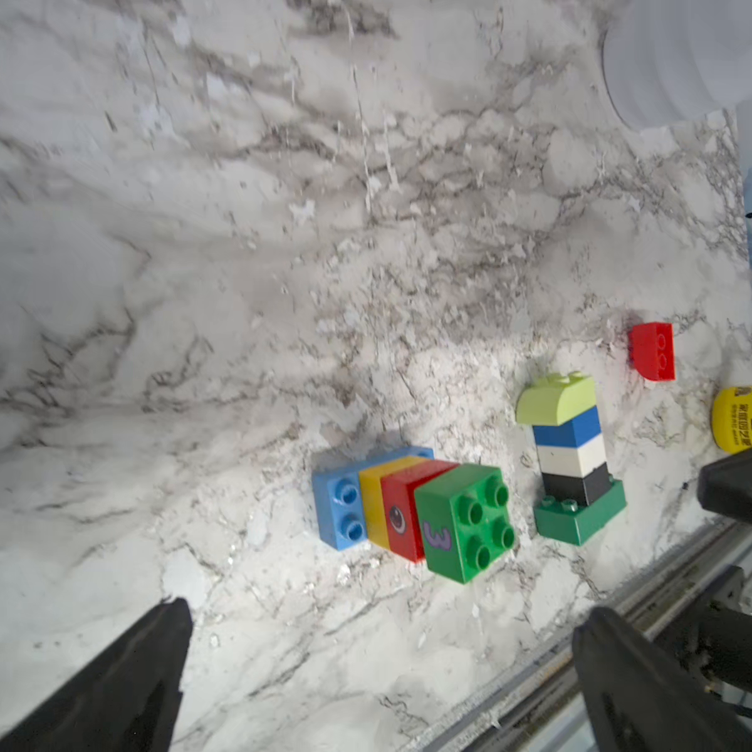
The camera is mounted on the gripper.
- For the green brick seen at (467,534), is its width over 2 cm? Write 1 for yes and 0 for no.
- 1
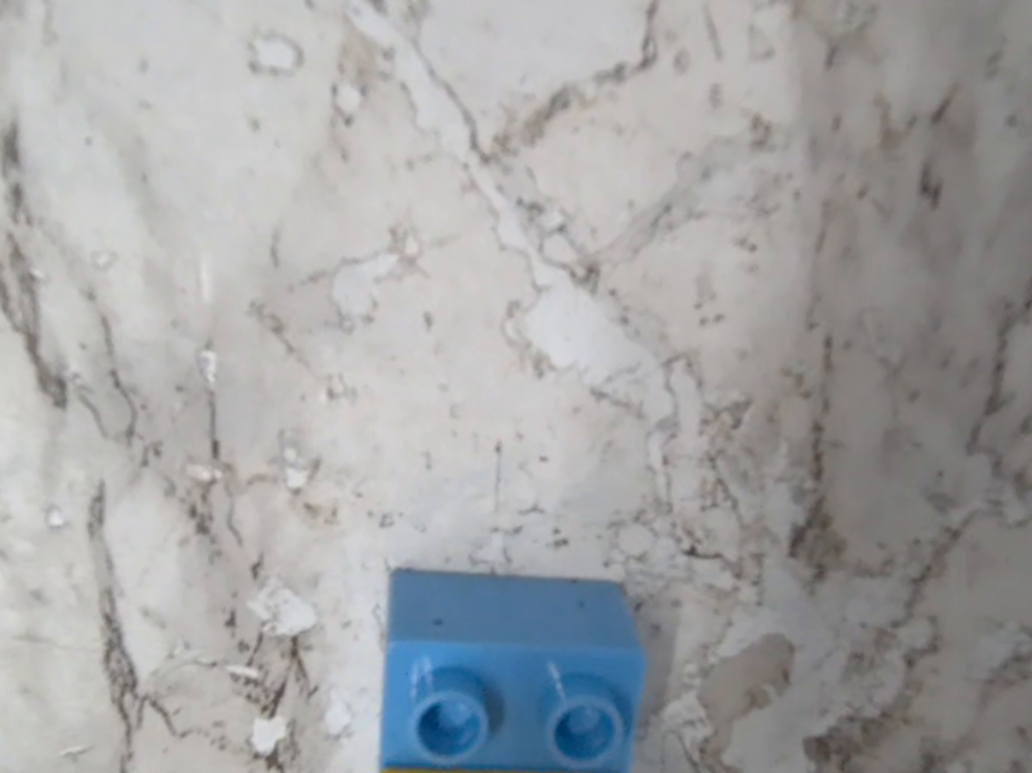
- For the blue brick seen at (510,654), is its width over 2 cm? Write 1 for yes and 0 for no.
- 1
